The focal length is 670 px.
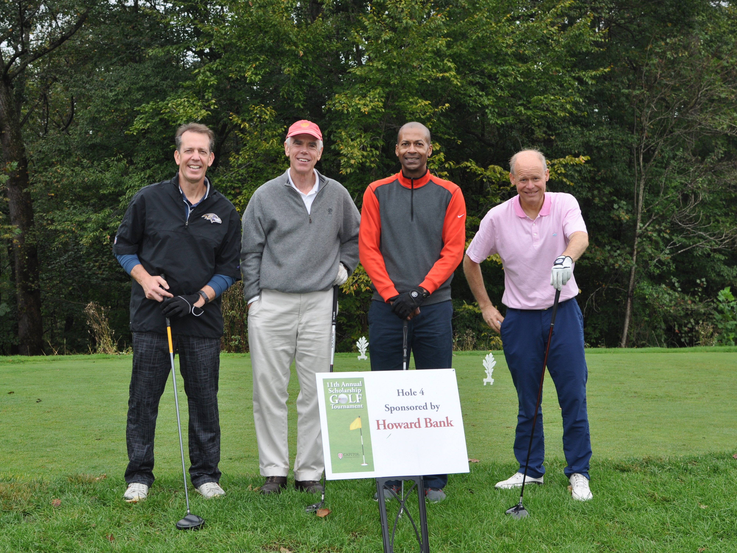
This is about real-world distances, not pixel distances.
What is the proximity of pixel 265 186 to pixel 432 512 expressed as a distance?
1.94m

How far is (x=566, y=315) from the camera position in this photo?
12.0 feet

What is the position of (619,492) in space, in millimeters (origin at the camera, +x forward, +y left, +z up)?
(3610, -1341, -1150)

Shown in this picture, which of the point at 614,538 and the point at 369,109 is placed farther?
the point at 369,109

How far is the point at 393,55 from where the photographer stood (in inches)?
547

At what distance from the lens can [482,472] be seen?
13.1 ft

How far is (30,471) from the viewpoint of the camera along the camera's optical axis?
382 centimetres

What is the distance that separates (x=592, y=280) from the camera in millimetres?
18815

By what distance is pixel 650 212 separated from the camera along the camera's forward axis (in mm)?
17797

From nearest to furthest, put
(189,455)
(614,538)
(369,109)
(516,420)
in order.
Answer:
(614,538) < (189,455) < (516,420) < (369,109)

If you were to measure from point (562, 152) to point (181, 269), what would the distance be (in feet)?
49.5

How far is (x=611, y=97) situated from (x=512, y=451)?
51.5 feet

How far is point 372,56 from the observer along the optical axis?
1442cm

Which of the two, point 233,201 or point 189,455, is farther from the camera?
point 233,201

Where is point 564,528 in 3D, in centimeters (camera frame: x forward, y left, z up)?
(315, -91, -118)

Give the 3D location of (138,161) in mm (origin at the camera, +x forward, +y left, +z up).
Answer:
(16412, 5681, 2830)

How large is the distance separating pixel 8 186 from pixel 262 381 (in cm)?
1772

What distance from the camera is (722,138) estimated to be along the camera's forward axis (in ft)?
61.8

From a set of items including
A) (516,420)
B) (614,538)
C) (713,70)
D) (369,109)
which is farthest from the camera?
(713,70)

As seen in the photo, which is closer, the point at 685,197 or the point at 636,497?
the point at 636,497

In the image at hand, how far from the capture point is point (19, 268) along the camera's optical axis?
19.2 m

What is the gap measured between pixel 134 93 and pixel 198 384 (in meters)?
14.2

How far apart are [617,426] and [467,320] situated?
12043 millimetres
